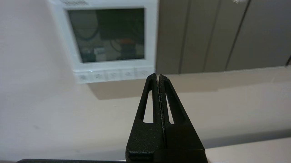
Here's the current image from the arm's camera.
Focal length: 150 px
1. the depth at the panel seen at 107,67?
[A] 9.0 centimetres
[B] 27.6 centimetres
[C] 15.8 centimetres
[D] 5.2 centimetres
C
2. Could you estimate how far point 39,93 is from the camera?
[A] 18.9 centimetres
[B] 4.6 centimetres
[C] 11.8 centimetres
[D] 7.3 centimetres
A
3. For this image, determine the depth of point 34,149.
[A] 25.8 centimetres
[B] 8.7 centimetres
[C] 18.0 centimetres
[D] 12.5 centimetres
A
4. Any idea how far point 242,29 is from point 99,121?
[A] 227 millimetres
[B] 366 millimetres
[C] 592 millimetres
A
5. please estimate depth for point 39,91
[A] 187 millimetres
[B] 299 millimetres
A
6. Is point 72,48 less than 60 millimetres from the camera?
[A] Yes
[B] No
B
